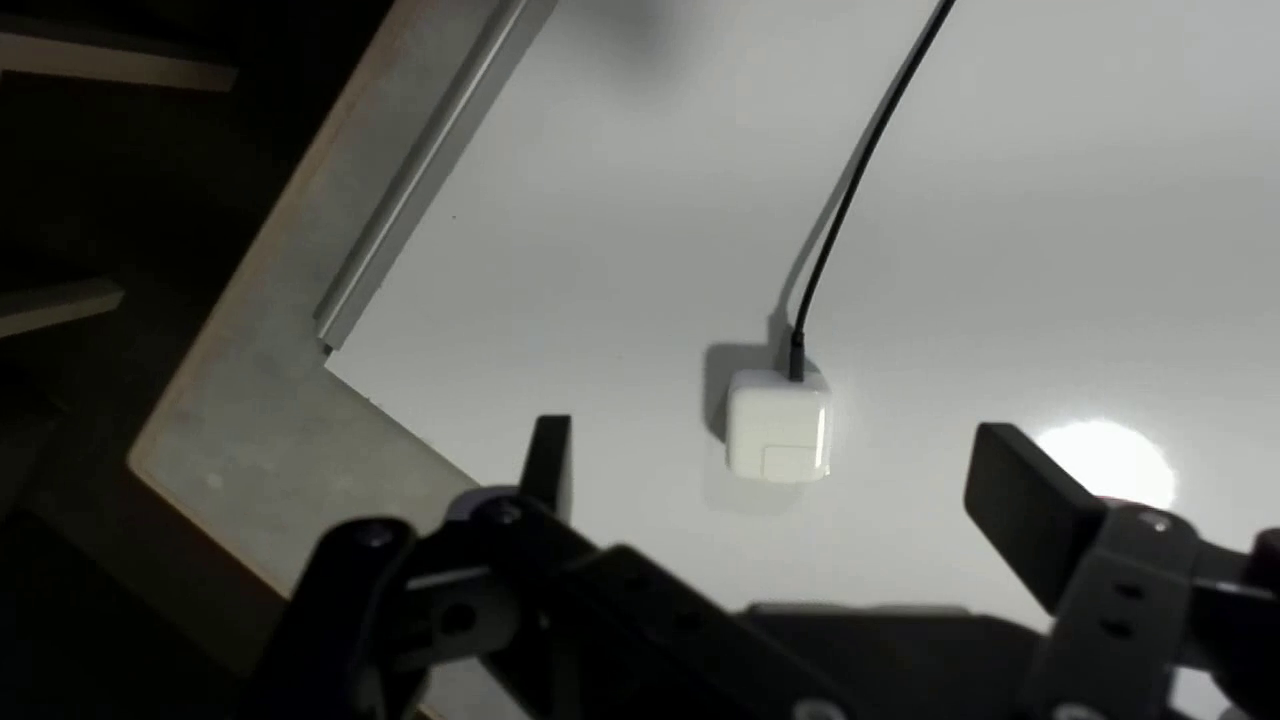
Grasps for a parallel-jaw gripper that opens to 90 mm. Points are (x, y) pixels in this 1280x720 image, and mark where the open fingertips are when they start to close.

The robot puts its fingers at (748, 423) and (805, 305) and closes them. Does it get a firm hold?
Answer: No

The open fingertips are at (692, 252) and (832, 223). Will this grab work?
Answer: No

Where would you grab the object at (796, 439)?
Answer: [[706, 365], [853, 363]]

